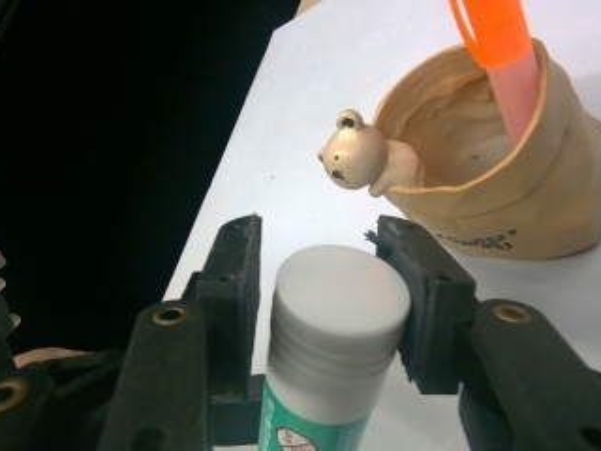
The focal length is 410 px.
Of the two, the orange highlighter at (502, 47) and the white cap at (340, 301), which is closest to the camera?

the white cap

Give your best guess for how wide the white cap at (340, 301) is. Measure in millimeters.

26 millimeters

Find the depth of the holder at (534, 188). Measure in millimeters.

136 millimeters

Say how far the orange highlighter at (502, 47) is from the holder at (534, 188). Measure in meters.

0.048 meters

